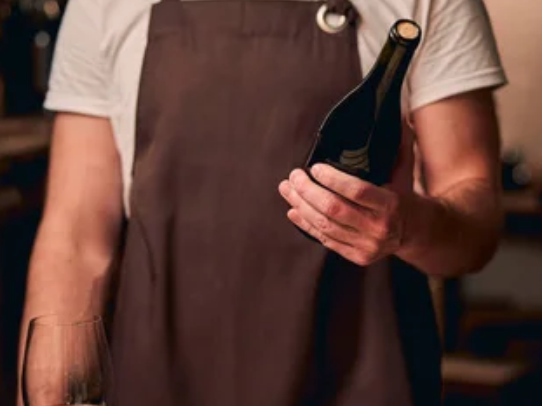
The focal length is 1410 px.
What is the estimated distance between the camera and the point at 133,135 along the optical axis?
202 cm

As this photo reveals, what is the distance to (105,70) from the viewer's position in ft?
6.74

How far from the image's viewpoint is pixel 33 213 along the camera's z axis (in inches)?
150

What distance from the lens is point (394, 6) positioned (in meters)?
1.98

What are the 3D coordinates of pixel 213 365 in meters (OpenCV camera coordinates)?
(-0.08, 0.23, 1.98)

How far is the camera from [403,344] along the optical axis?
1.96 m

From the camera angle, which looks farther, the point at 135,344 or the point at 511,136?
the point at 511,136

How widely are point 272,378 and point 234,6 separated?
20.9 inches

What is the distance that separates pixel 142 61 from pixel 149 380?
46 centimetres

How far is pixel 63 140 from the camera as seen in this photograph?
80.9 inches

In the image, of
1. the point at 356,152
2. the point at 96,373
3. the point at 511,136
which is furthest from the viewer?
the point at 511,136

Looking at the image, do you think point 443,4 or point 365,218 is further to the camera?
point 443,4

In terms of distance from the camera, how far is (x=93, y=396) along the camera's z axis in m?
1.45

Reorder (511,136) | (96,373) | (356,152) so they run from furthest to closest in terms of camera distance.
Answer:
(511,136) > (356,152) > (96,373)

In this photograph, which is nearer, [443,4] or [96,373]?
[96,373]

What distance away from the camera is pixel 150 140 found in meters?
2.00

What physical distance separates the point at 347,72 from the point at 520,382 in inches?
82.3

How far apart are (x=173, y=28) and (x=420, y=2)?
35 cm

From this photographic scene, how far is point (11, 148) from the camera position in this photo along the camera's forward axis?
361 cm

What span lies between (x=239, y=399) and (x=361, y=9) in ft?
1.89

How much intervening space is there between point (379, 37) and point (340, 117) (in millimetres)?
215

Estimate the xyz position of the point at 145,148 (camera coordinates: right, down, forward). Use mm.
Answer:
(-179, -77, 2010)
